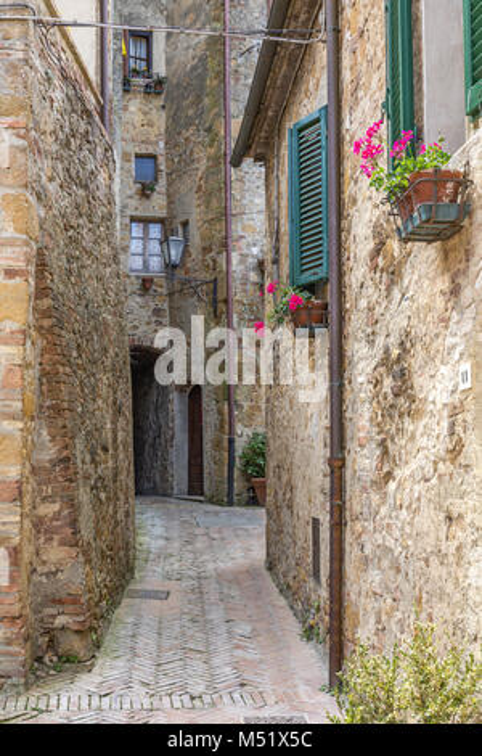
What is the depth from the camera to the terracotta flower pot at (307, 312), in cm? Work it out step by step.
Edge pixels: (293, 313), (327, 313)
Actual span across the line of sight: about 24.8 cm
Span in pixels = 327 - 293 = 34 px
Focal length: about 830 px
Distance from the camera = focal length * actual span / span in pixels = 830 * 24.8 / 34 = 605.4 cm
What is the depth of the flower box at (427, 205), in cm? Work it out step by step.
Edge pixels: (393, 206), (469, 206)
Actual span across the line of sight: about 29.6 cm
Span in pixels = 469 - 393 = 76 px
Distance from the camera = focal length * actual span / span in pixels = 830 * 29.6 / 76 = 323.3 cm
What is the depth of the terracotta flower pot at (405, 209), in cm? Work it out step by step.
Edge pixels: (403, 193), (406, 220)
Actual span across the line of sight: about 11.2 cm
Span in pixels = sqrt((406 - 403)^2 + (220 - 193)^2) = 27 px
Distance from the camera = focal length * actual span / span in pixels = 830 * 11.2 / 27 = 344.3 cm
